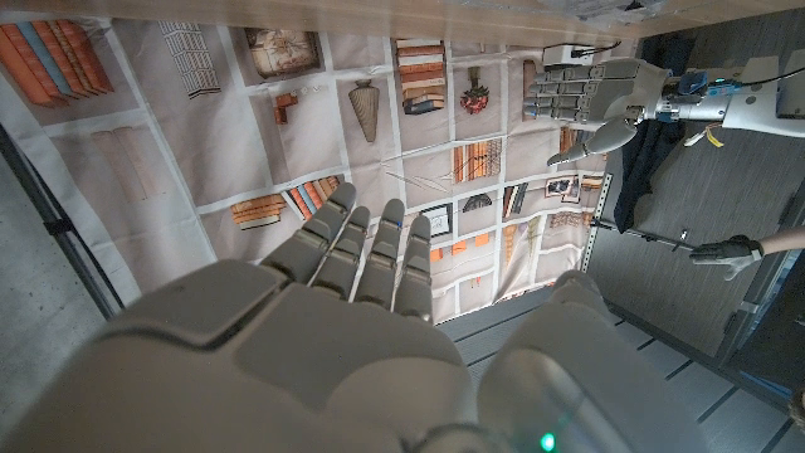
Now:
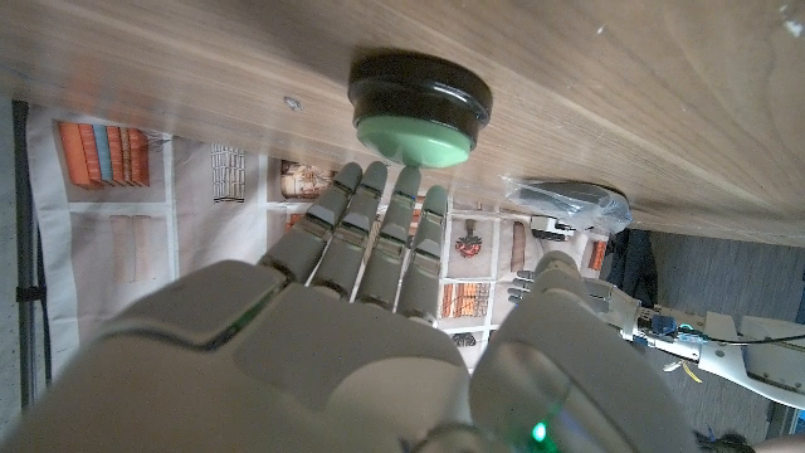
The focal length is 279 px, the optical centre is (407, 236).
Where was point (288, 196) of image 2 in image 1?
[266, 76]
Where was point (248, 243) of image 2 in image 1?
[242, 140]
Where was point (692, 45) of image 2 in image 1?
out of view
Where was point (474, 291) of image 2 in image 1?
[485, 150]
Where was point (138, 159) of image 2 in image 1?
[87, 59]
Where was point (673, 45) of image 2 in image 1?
out of view
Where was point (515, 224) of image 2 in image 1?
[524, 63]
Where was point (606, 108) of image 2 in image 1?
out of view
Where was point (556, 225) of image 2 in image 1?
[572, 53]
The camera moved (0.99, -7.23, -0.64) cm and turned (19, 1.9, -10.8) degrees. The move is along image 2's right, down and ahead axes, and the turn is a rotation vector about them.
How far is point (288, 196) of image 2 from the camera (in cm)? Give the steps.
In image 1: (266, 76)
Lens distortion: small, but non-square pixels can throw off triangulation
Estimated depth ~ 68.3 cm
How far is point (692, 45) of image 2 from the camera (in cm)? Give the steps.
In image 1: out of view, so can't triangulate
Estimated depth ~ 9.6 cm
